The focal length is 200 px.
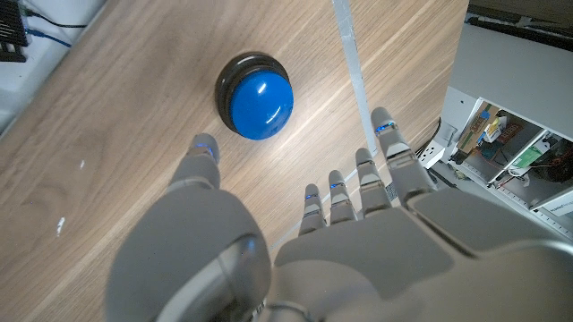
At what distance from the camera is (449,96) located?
1466mm

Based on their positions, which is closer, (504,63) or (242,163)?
(242,163)

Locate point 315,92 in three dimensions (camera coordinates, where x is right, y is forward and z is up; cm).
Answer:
(4.0, 27.9, 10.1)

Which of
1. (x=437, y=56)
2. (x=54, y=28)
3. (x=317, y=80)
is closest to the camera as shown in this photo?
(x=54, y=28)

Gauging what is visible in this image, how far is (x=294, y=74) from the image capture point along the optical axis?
244 mm

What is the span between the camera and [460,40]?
1.438 metres

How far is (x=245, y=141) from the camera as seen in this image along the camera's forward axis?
0.885 ft

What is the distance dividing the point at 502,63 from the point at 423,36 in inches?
61.30

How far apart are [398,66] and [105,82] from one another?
15.43 inches

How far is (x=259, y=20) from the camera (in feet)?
0.620

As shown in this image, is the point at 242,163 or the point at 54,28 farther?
the point at 242,163

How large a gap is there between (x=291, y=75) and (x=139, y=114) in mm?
166

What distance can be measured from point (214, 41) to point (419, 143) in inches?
25.23

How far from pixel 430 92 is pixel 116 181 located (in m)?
0.584

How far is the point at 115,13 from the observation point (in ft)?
0.463

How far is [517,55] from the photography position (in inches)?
49.21

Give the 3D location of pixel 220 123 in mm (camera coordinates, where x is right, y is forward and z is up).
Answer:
(-79, 234, 51)

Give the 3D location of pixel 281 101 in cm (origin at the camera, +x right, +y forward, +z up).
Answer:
(-0.6, 21.8, 7.0)

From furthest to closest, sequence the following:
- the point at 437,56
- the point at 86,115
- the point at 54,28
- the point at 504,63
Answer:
the point at 504,63, the point at 437,56, the point at 86,115, the point at 54,28

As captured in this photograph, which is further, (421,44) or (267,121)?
(421,44)

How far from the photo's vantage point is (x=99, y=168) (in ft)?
0.649

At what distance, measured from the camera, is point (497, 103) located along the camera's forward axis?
3.984ft

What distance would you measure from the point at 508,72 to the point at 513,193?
3.283 ft
